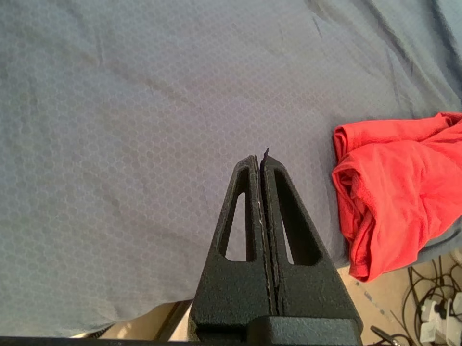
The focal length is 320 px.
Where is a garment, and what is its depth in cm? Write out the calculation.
Location: (408, 187)
Edge pixels: (402, 119), (424, 246)
Apparent size = √((424 - 402)² + (246 - 119)²) = 129 px
Real size ≈ 16.3 cm
Distance from the camera = focal length × real size / apparent size = 320 × 16.3 / 129 = 40.4 cm
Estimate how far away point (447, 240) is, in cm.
46.6
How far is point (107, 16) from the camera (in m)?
0.260
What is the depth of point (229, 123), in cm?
29.8
